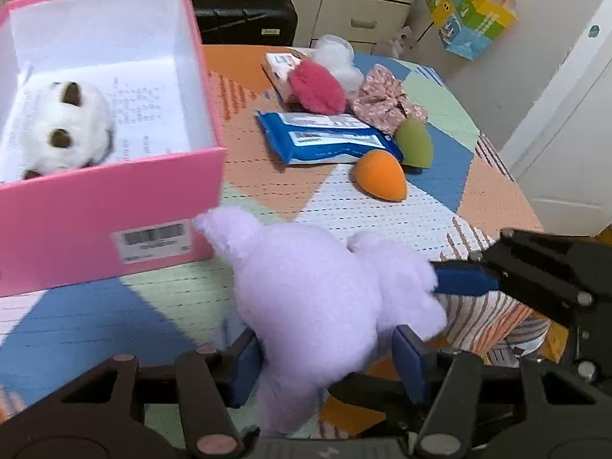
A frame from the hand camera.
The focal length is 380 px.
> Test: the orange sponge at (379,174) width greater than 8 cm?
no
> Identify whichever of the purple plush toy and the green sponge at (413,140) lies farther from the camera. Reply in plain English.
The green sponge is the more distant one.
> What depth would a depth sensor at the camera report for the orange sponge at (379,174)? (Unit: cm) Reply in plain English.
33.2 cm, roughly.
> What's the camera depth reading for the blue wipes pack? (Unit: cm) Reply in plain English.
Estimated at 32.7 cm.
